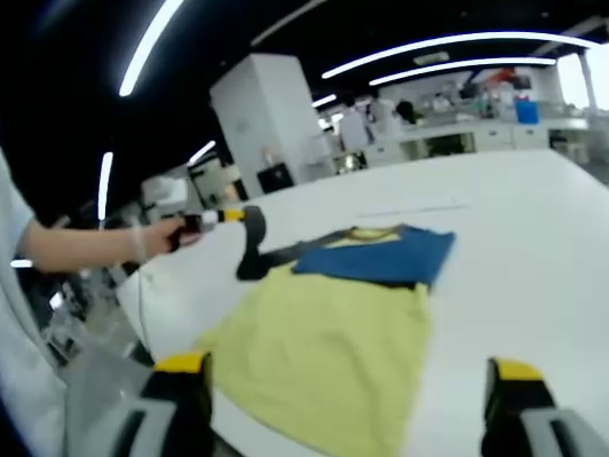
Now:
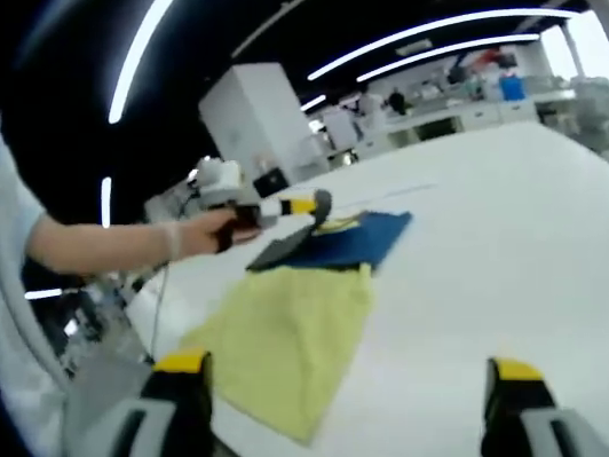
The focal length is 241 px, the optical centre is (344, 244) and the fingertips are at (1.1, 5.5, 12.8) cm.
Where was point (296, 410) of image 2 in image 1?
[366, 437]
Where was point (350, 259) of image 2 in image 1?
[400, 275]
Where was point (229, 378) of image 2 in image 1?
[257, 392]
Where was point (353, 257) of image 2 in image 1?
[402, 273]
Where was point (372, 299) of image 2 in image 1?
[430, 318]
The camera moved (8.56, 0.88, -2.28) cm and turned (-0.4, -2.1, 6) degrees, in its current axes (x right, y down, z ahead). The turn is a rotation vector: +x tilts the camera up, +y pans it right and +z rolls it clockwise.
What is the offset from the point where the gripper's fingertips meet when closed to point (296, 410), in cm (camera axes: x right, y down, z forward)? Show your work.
In image 1: (366, 437)
Lens distortion: too large to triangulate
Estimated depth ≈ 18.0 cm
Right of the camera ≈ -4.4 cm
Down from the camera ≈ 15.3 cm
From the fingertips = (right, down, depth) − fingertips = (-4.4, 15.3, 18.0) − (1.1, 5.5, 12.8) = (-5.5, 9.8, 5.2) cm
Between the fingers? no
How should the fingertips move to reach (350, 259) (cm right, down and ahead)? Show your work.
In image 1: (400, 275)
Lens distortion: small
Without the rotation = (400, 275) rotated by (0.4, 2.1, -6) degrees = (412, 267)
Disparity in x = 412 − 350 = 62 px
Pixels from centre = 412 − 344 = 68 px
Depth = (focal length × move right − pixels from centre × move ahead) ÷ disparity = (241 × 8.56 − 68 × (-2.28)) ÷ 62 = (2062.96 − (-155.04)) ÷ 62 = 2218 ÷ 62 = 35.8 cm
Right of the camera = (x − centre x) × depth ÷ focal length = (350 − 344) × 35.8 ÷ 241 = 0.9 cm
Down from the camera = (y − centre y) × depth ÷ focal length = (259 − 244) × 35.8 ÷ 241 = 2.2 cm
From the fingertips = (right, down, depth) − fingertips = (0.9, 2.2, 35.8) − (1.1, 5.5, 12.8) = (-0.2, -3.3, 23.0) cm
Between the fingers? no
